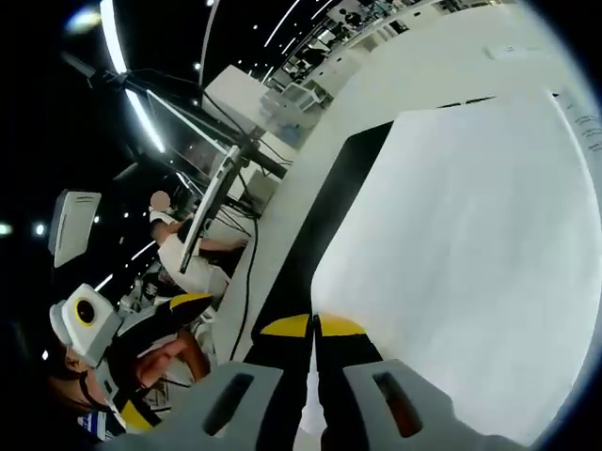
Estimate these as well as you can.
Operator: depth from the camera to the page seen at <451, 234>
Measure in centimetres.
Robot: 9.4 cm
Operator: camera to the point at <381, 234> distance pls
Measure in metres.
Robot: 0.143 m
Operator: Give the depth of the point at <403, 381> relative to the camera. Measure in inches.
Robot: 1.8 in
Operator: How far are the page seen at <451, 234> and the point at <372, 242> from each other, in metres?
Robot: 0.062 m
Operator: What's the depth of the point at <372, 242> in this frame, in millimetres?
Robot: 145 mm
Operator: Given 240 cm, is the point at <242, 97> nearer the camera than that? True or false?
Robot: false
